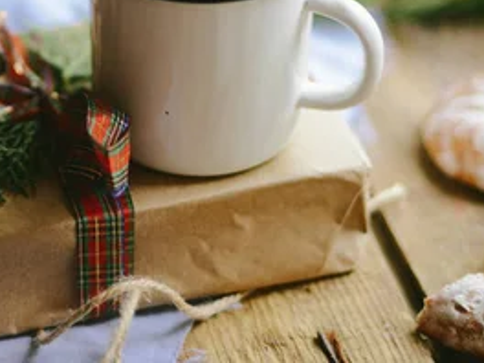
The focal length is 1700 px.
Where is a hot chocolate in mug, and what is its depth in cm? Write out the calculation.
Position in the image: (219, 52)
Endpoints: (94, 77), (373, 19)
Span in pixels = sqrt((373 - 94)^2 + (77 - 19)^2) = 285 px
Actual span: about 9.7 cm
Distance = focal length * actual span / span in pixels = 1700 * 9.7 / 285 = 57.9 cm
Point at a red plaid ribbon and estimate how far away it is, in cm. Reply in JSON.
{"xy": [10, 101], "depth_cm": 62.4}
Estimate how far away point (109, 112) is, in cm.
58.4
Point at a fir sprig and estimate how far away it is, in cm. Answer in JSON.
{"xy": [2, 145], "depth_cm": 60.5}
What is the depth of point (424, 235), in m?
0.629
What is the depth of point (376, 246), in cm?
63.0
